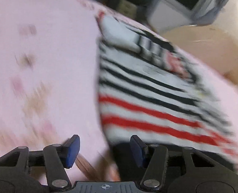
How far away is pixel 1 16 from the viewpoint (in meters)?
0.22

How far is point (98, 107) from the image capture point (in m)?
0.21

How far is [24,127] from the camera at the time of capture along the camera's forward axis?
0.14 m

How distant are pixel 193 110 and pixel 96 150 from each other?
273 mm

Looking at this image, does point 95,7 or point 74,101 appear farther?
point 95,7

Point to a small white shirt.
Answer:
(158, 98)

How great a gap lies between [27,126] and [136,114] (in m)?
0.16

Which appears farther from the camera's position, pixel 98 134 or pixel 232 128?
pixel 232 128

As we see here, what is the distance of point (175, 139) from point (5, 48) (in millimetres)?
321

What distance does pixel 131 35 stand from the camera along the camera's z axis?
0.45 m

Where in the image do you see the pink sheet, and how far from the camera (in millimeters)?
[12,61], 186 millimeters

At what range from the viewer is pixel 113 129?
20.0 cm

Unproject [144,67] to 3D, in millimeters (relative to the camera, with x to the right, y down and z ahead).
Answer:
(61, -68, 360)

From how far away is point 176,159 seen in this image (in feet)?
0.29

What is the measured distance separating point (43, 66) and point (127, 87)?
14.3 cm

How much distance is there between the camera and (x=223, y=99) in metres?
0.58

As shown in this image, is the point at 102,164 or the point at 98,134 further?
the point at 98,134

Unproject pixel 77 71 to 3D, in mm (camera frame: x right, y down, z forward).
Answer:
(-65, -41, 241)

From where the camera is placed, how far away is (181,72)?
461 mm
